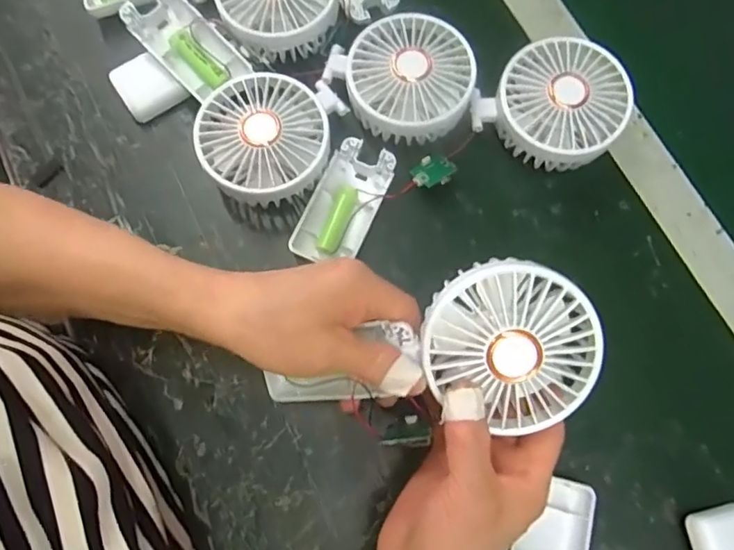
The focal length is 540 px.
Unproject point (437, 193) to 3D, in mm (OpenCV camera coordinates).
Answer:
(51, -59, 390)

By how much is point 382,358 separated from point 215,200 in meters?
0.184

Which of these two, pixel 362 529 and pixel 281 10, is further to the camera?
pixel 281 10

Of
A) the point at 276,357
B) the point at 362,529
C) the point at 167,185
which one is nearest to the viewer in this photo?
the point at 276,357

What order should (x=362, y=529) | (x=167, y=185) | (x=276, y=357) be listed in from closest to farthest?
1. (x=276, y=357)
2. (x=362, y=529)
3. (x=167, y=185)

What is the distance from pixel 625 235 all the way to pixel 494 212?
92mm

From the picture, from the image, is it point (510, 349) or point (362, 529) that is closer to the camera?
point (510, 349)

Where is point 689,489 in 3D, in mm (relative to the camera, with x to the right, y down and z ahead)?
(202, 135, 339)

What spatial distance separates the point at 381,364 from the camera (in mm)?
266

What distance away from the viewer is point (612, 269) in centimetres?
37.6

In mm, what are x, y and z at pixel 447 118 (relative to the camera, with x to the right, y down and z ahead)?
(54, -105, 360)

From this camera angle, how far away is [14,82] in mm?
412

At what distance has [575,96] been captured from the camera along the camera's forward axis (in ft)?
1.190

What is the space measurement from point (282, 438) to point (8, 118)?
12.34 inches

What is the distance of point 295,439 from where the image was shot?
0.344m

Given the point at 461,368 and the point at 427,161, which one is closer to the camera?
the point at 461,368

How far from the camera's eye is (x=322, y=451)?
34.3cm

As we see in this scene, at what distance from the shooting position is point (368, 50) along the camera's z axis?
1.218 ft

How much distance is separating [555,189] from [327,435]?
0.234m

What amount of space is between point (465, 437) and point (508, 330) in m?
0.054

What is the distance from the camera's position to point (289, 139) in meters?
0.352

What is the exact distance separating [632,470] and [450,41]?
30.9 cm

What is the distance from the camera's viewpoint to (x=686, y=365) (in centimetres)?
36.1
